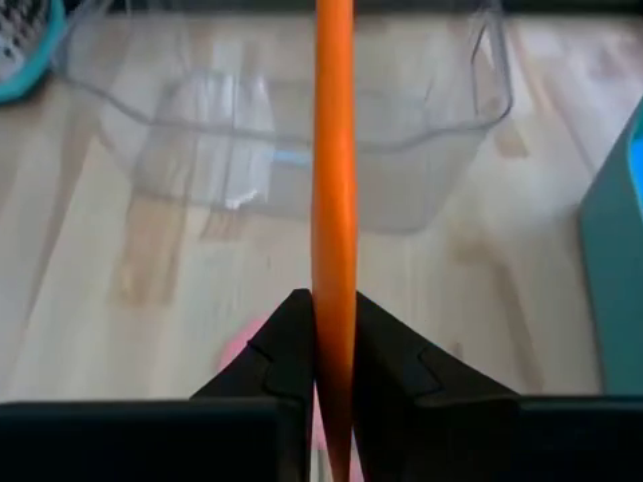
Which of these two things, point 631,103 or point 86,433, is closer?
point 86,433

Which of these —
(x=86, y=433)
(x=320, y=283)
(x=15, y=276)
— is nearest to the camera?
(x=86, y=433)

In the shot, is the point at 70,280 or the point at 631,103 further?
the point at 631,103

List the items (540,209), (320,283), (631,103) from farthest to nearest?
1. (631,103)
2. (540,209)
3. (320,283)

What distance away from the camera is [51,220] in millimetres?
292

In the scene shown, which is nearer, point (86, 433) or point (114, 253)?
point (86, 433)

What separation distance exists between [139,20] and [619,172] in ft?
1.407

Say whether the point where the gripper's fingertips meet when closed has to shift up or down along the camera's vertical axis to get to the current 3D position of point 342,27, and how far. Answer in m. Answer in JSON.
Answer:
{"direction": "up", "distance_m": 0.057}

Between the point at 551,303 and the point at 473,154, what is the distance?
0.128 meters

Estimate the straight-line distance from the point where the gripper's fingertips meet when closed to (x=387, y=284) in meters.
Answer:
0.179

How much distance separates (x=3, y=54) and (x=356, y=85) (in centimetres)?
29.1

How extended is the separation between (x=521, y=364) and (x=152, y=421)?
0.269 meters

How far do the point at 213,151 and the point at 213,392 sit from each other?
298 millimetres

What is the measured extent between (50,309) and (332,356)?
0.818ft

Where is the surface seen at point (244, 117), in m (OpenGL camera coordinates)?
(-0.064, 0.103, -0.358)

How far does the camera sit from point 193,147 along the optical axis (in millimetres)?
335

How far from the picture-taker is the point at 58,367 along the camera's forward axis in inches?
9.48

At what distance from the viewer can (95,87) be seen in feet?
1.198

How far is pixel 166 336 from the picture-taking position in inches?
10.06

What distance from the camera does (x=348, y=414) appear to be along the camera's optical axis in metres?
0.080

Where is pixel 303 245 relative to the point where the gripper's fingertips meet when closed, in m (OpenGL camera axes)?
(-0.016, 0.015, -0.185)

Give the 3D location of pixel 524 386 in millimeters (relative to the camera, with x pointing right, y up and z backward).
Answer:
(115, -83, -255)

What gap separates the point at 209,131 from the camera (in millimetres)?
346

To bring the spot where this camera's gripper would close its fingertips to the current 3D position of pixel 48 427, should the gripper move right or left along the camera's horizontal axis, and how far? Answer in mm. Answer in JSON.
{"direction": "left", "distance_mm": 26}

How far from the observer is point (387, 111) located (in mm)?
371

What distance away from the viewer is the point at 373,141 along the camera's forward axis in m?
0.352

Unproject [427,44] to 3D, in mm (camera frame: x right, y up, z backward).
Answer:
(102, 189, -424)
